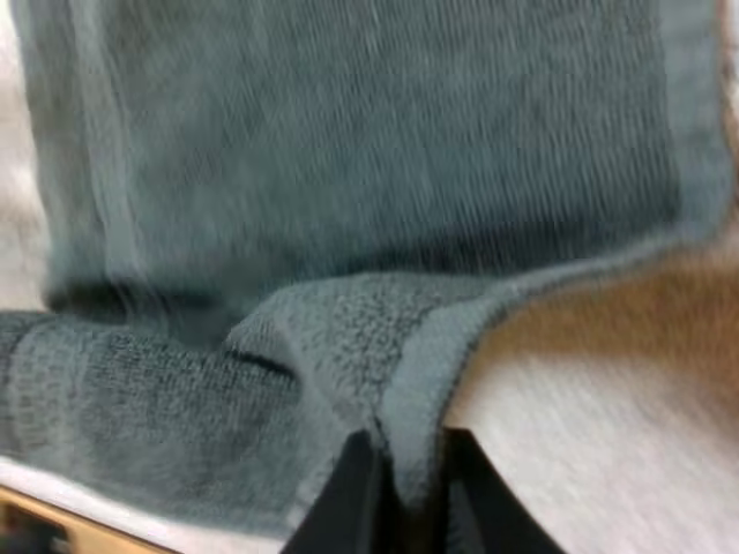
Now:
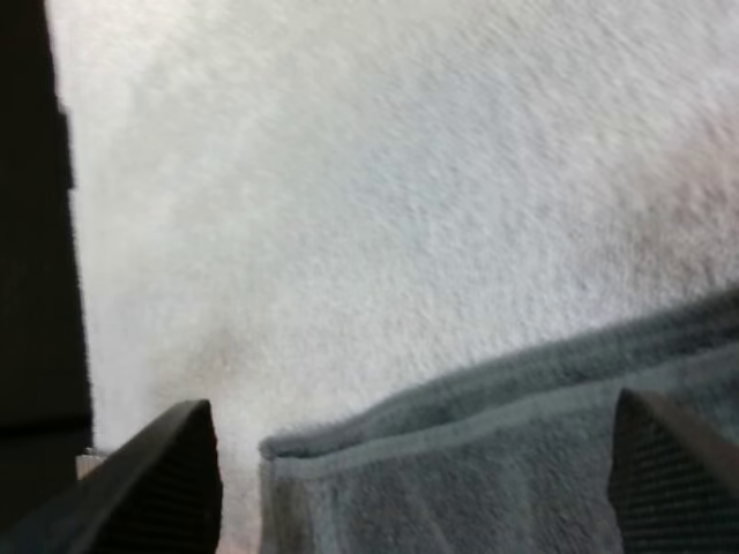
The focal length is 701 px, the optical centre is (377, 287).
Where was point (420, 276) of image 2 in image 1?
out of view
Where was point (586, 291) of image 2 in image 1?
out of view
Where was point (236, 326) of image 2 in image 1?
out of view
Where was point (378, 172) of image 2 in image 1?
out of view
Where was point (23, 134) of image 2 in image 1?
out of view
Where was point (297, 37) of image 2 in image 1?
out of view
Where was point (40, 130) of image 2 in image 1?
out of view
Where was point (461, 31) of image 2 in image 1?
out of view
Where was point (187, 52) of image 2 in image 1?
out of view
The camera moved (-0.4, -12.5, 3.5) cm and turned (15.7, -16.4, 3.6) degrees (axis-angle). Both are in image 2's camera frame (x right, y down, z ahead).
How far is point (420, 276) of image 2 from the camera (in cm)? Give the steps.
In image 1: out of view, so can't triangulate
Estimated depth ≈ 25.6 cm
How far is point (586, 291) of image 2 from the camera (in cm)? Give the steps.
In image 1: out of view, so can't triangulate
Estimated depth ≈ 20.1 cm
